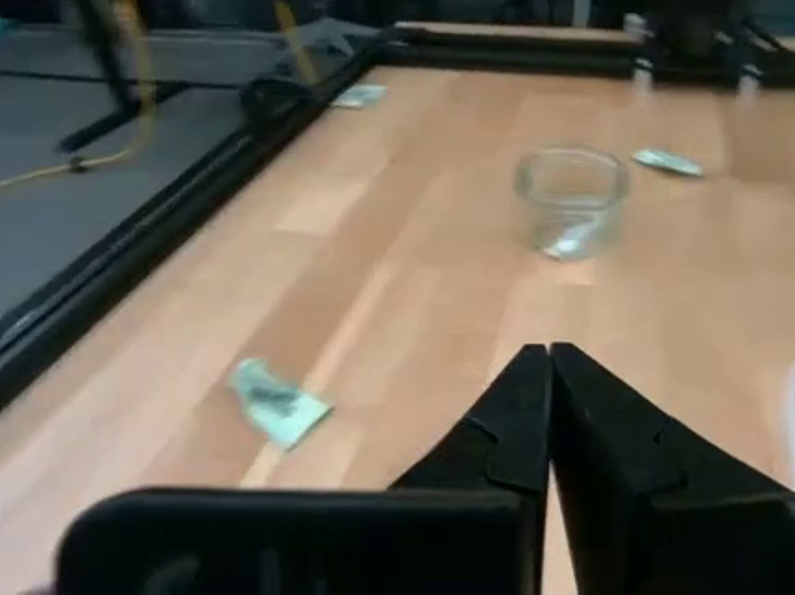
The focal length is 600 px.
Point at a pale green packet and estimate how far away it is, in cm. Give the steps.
Position in the image: (283, 411)
Edge pixels: (256, 426), (288, 383)
Size in pixels = sqrt((288 - 256)**2 + (426 - 383)**2) = 54 px
Actual size ~ 2.6 cm
Distance = focal length * actual size / size in pixels = 600 * 2.6 / 54 = 28.9 cm
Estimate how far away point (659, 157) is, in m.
0.50
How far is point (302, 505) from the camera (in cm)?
3.5
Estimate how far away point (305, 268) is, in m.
0.40
